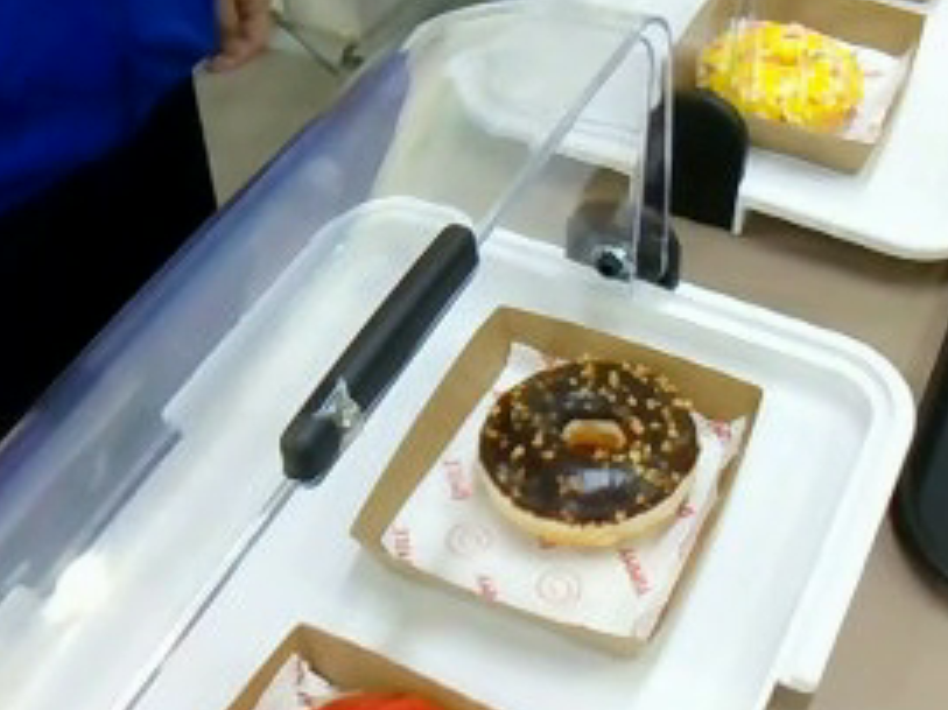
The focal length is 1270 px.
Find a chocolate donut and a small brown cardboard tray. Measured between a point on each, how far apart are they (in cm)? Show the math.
Chocolate donut: at (592, 438), depth ≈ 53.6 cm
Small brown cardboard tray: at (351, 666), depth ≈ 46.8 cm
Difference in the image plane ≈ 12.8 cm
Depth difference = 53.6 - 46.8 = 6.8 cm
Straight-line distance = sqrt(difference in the image plane^2 + depth difference^2) = sqrt(12.8^2 + 6.8^2) = 14.5 cm
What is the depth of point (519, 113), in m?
0.465
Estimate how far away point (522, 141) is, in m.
0.449
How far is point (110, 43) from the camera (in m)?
0.762
